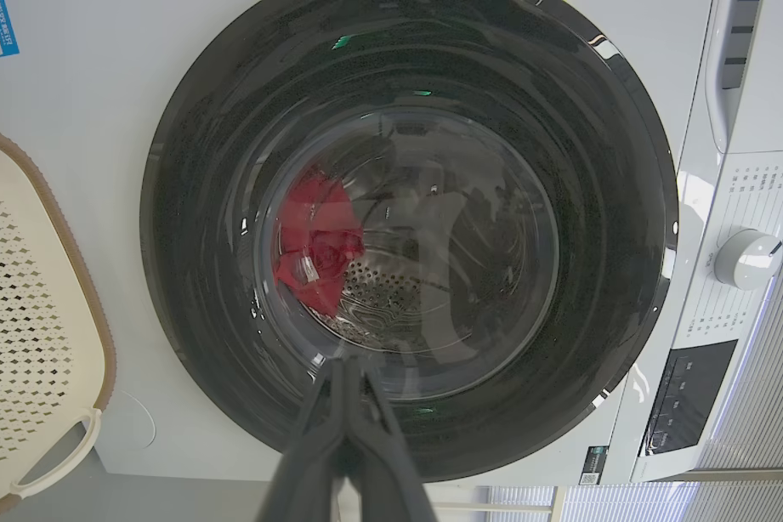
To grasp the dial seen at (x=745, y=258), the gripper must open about 0.053 meters.
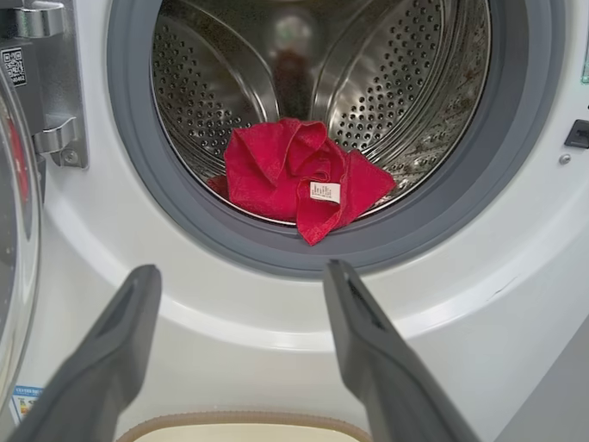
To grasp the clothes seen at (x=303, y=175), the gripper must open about 0.097 meters.
